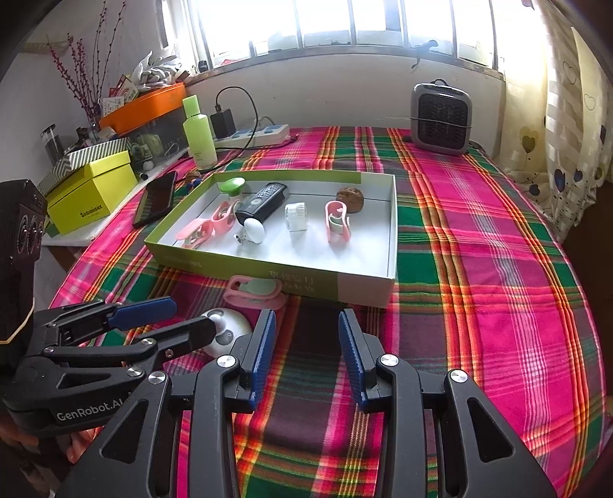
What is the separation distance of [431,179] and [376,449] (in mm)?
328

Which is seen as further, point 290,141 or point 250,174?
point 290,141

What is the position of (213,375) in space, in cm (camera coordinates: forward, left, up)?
(6.9, 3.1, -4.0)

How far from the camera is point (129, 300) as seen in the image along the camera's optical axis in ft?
0.68

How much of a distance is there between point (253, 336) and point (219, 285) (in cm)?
12.4

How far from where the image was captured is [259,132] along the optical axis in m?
0.47

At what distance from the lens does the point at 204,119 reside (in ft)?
1.20

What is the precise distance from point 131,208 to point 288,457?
480 millimetres

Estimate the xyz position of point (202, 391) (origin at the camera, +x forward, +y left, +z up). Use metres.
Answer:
(0.061, 0.032, -0.042)

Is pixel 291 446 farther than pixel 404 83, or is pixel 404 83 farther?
pixel 404 83

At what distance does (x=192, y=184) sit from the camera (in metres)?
0.33

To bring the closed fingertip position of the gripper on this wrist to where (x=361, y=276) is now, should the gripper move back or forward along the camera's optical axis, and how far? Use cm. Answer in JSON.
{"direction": "forward", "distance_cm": 2.0}

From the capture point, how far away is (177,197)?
1.148ft

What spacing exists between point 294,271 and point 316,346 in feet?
0.18

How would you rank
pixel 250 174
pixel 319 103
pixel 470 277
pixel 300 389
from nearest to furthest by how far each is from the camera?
pixel 300 389, pixel 470 277, pixel 250 174, pixel 319 103

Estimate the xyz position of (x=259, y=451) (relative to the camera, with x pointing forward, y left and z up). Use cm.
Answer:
(10.7, 2.7, -11.9)

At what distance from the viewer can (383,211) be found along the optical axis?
9.72 inches

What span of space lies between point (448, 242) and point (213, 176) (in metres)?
0.31

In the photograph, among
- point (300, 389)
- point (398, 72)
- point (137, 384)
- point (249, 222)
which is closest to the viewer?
point (137, 384)

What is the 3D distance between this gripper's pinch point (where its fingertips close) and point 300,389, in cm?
4.9

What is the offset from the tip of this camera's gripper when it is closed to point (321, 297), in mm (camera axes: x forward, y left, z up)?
(50, -12, 6)

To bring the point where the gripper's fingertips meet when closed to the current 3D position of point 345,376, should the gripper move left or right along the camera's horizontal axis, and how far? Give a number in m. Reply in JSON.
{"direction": "right", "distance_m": 0.025}

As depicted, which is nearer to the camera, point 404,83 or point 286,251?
point 286,251

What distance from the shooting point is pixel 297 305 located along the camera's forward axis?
181 millimetres

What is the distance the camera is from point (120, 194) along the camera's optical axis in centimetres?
41.3

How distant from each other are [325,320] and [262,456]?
107 mm

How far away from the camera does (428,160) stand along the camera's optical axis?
13.43 inches
